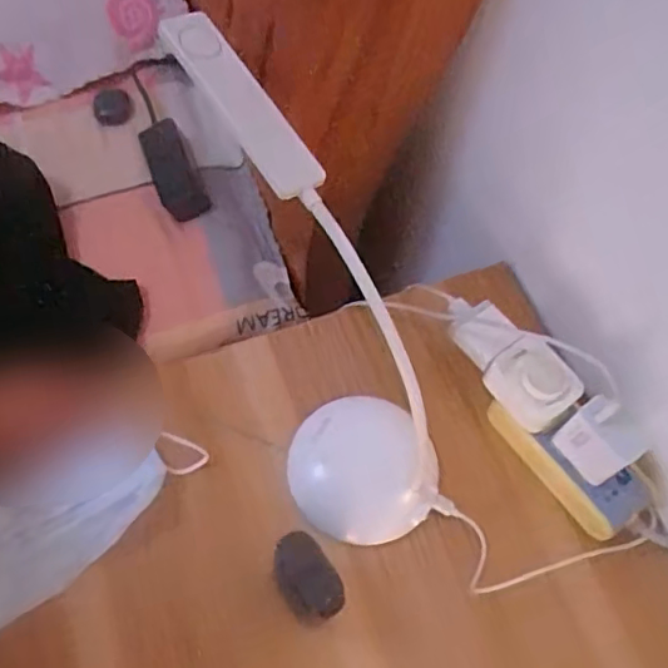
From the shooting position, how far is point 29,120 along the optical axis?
3.009 ft

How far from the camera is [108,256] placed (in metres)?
0.923

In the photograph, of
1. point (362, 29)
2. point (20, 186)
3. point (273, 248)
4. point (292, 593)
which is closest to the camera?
point (292, 593)

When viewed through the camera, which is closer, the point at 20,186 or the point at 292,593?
the point at 292,593

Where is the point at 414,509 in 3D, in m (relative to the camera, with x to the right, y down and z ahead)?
(0.060, 0.131, 0.520)

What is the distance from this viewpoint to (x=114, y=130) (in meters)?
0.919

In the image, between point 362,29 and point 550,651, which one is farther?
point 362,29

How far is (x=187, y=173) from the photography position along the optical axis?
0.900 meters

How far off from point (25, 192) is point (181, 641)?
0.568m

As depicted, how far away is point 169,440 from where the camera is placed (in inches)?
20.80

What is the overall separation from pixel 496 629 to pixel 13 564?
1.156 ft

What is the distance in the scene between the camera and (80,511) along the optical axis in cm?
50.9

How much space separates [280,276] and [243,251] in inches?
2.66

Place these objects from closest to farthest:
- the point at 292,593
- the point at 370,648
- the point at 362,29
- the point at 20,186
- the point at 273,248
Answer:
the point at 292,593, the point at 370,648, the point at 362,29, the point at 20,186, the point at 273,248

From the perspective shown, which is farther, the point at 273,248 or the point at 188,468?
the point at 273,248

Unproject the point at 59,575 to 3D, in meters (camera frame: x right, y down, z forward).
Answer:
(-0.195, 0.172, 0.494)

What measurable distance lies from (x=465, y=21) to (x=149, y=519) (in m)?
0.473

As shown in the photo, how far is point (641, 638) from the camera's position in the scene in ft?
1.686

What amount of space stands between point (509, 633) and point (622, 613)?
0.284 feet

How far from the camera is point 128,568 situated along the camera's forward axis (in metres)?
0.501

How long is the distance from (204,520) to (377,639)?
15.4 centimetres

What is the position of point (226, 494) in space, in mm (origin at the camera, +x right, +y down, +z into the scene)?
(-84, 124, 539)

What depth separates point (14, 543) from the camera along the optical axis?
0.498 metres
